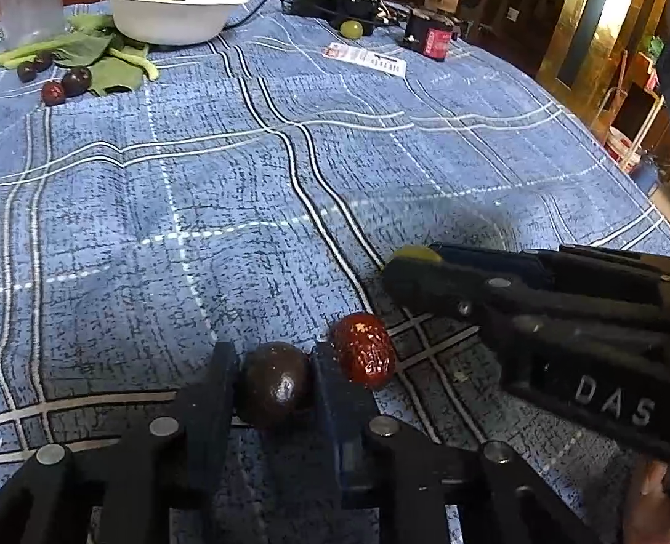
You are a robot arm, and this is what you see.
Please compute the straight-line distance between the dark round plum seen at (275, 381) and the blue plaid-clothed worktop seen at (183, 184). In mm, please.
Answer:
117 mm
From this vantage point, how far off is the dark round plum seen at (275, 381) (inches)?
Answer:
4 in
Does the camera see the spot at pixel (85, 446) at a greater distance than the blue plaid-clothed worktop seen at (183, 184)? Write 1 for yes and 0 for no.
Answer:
0
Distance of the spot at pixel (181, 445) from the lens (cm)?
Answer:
7 cm
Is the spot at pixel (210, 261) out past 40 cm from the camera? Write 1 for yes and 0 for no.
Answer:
0
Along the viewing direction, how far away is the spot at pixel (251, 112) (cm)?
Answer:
23 cm
